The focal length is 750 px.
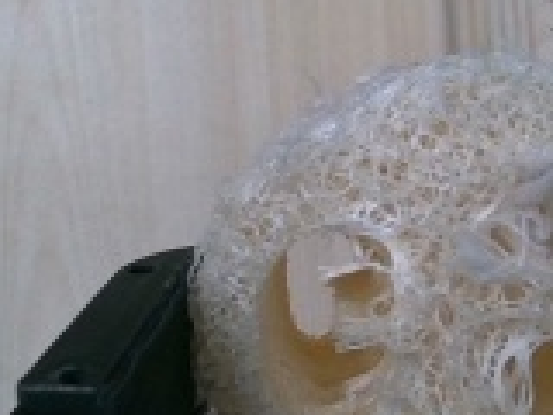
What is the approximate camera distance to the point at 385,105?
6.9 centimetres

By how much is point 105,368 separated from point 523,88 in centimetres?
4.6

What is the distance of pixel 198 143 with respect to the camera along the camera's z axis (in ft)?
0.848

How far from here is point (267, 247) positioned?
0.073 m

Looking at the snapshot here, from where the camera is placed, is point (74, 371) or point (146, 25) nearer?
point (74, 371)

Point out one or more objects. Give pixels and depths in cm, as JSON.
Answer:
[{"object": "round loofah sponge", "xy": [451, 299], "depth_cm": 6.9}]

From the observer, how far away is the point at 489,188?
0.067m

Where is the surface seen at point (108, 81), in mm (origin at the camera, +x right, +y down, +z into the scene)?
(-55, -42, 263)

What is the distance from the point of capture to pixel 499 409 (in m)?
0.071

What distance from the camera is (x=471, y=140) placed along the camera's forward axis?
67mm

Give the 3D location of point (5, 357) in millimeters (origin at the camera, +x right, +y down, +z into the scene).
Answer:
(-91, 51, 263)

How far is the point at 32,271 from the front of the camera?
263 mm

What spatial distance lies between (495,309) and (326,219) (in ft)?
0.059

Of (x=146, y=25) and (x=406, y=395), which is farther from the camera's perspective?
(x=146, y=25)

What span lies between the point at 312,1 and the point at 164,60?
54 millimetres

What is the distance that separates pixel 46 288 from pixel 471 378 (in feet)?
0.704

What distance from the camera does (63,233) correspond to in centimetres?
26.2
